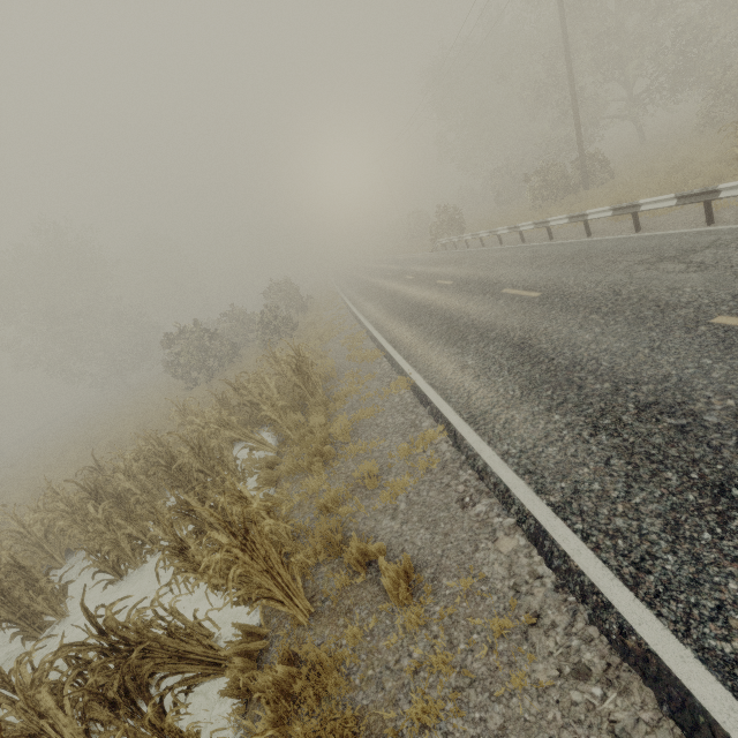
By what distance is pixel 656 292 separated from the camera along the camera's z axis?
6438 mm

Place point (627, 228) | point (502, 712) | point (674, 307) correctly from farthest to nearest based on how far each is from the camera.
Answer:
point (627, 228) → point (674, 307) → point (502, 712)

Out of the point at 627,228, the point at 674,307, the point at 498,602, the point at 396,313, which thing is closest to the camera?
the point at 498,602

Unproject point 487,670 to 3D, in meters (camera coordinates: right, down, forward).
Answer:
(0.94, 2.39, 2.92)

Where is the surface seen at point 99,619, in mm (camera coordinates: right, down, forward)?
(-5022, 4678, 6883)

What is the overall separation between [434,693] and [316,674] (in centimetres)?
103

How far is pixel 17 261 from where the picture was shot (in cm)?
3338

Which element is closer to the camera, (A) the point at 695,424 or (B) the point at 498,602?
(B) the point at 498,602

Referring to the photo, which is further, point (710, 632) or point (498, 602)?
point (498, 602)

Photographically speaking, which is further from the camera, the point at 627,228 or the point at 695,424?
the point at 627,228

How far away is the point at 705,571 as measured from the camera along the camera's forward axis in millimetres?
2676

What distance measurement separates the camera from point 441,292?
1398cm

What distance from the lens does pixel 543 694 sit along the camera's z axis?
2.64 meters

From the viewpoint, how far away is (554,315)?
753 centimetres

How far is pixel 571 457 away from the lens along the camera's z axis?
13.7 ft

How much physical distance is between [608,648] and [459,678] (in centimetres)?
114

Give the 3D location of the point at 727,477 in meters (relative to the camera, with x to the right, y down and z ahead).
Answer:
(3.05, 0.93, 3.15)

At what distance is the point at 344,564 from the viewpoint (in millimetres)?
4582

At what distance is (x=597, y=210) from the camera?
11227 mm

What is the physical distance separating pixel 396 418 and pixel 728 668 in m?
5.44

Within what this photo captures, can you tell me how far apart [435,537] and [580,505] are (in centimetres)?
160

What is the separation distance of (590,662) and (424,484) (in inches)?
107
